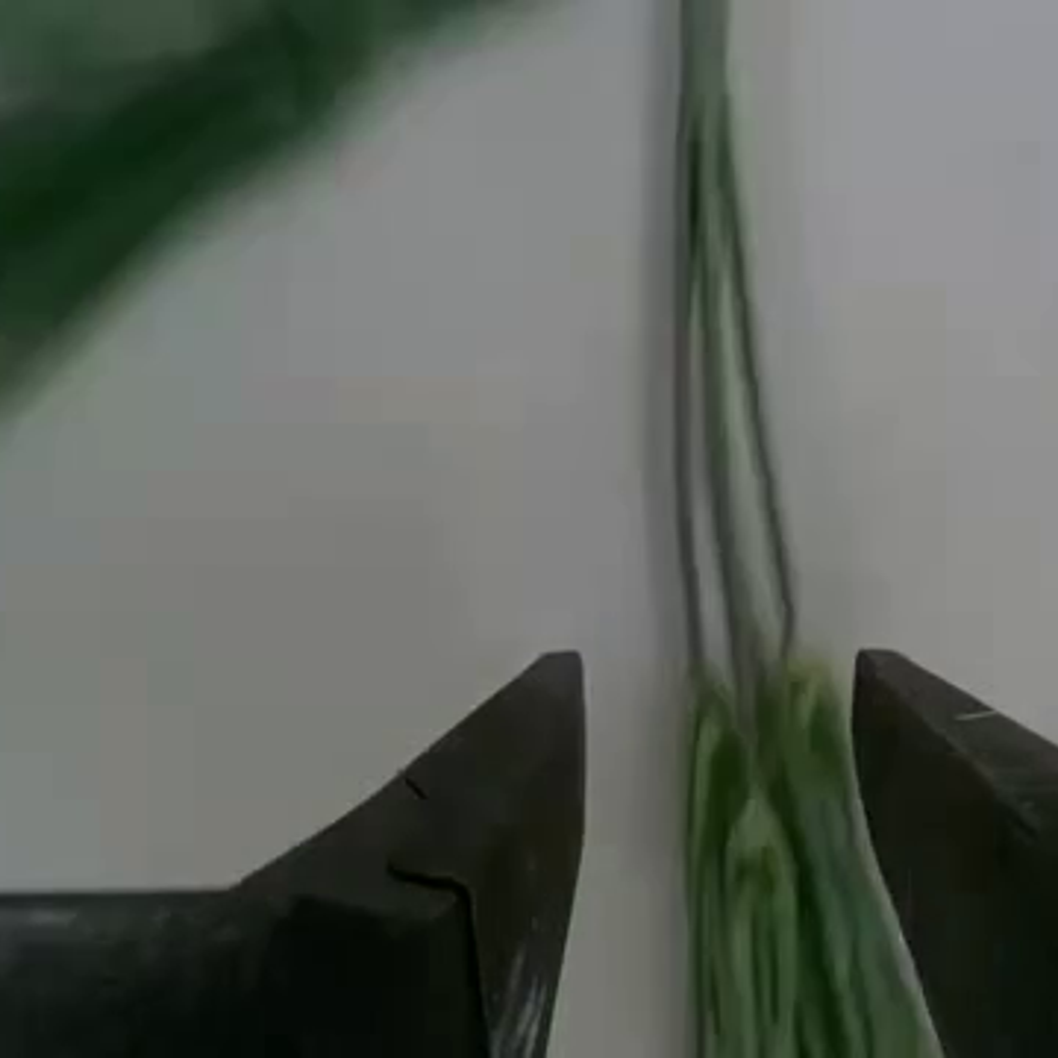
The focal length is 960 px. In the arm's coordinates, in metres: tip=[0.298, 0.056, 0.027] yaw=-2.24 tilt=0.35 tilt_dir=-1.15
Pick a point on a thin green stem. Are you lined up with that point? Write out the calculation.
Thin green stem: pixel (727, 501)
Where the gripper would land: (662, 645)
Offset right in the image: about 0.010 m
Offset up in the image: about 0.022 m
Image right, in the arm's axes = (cos(yaw), sin(yaw)) = (cos(-2.24), sin(-2.24)) = (-0.620, -0.784)
Image up, in the arm's axes = (-sin(yaw), cos(yaw)) = (0.784, -0.620)
Move = offset right * image right + offset up * image up = 0.010 * (-0.620, -0.784) + 0.022 * (0.784, -0.620) = (0.011, -0.021) m
New position = tip + move = (0.298, 0.056) + (0.011, -0.021) = (0.309, 0.035) m
Distance to move = sqrt(0.011^2 + (-0.021)^2) = 0.024 m
Lined up (within 0.02 m)? 0.024 >= 0.02, so no
